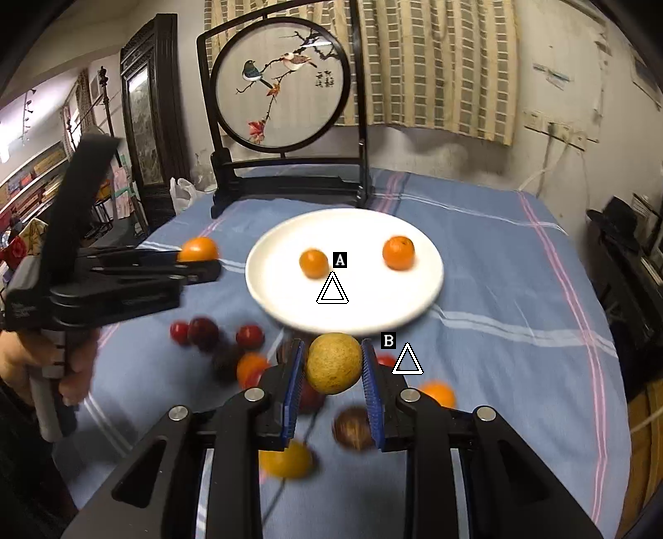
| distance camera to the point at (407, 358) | 10in |
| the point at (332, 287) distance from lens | 13in |
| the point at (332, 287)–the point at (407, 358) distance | 5in |
